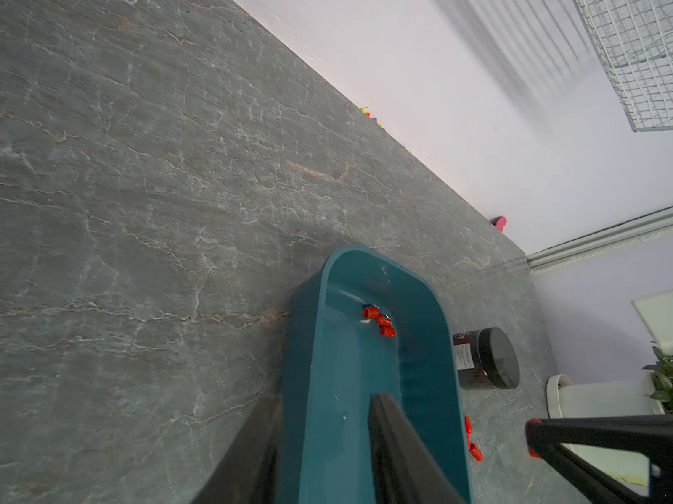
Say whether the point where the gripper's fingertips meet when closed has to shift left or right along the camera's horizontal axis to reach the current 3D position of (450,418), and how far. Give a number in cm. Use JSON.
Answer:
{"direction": "right", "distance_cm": 10.8}

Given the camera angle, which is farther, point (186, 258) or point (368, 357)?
point (368, 357)

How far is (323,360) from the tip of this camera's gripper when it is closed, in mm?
174

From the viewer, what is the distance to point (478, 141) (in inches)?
21.73

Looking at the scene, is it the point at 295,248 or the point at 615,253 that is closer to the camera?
the point at 295,248

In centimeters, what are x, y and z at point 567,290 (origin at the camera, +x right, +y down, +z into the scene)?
(57.6, 8.9, 74.7)

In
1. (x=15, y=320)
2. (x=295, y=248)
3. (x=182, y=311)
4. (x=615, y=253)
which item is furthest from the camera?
(x=615, y=253)

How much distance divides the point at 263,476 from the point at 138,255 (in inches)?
7.13

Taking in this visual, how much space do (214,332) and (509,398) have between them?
47.1 centimetres

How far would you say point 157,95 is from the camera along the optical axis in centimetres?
24.5

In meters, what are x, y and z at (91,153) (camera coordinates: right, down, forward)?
(-0.180, -0.068, 0.196)

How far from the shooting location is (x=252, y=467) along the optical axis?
0.07 m

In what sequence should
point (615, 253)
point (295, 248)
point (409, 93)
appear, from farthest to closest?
1. point (615, 253)
2. point (409, 93)
3. point (295, 248)

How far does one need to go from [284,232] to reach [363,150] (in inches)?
8.66

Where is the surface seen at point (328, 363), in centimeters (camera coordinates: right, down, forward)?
(-0.8, 9.7, 26.7)

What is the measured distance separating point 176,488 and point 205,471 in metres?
0.02

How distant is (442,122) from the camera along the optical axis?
523mm

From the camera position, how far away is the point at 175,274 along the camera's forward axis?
20.6 centimetres

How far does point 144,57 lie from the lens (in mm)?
249

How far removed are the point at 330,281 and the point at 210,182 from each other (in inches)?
5.79

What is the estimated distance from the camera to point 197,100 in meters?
0.27

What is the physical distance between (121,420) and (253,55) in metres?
0.38

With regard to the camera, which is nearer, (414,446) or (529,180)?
(414,446)

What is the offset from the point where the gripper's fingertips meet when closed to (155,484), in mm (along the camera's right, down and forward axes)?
(-101, 79, 66)

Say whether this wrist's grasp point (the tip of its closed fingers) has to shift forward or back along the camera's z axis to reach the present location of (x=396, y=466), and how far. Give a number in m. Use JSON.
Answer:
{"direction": "back", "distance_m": 0.032}

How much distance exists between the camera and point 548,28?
16.36 inches

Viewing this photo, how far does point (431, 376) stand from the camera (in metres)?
0.29
